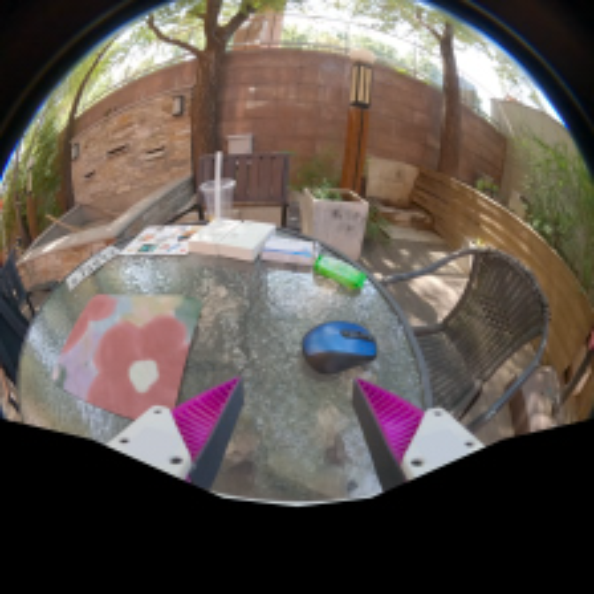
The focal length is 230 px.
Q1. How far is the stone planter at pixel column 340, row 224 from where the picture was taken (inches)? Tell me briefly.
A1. Depth: 64 in.

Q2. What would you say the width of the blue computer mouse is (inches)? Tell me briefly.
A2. Something like 2 in.

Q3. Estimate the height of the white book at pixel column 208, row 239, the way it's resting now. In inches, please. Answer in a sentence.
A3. It stands 1 in high.

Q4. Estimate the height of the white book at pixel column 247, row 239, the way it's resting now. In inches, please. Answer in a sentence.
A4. Its top is 1 in up.

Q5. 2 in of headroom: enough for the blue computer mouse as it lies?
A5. Yes

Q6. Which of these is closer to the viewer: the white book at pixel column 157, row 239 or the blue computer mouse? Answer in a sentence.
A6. Pretty sure it's the blue computer mouse.

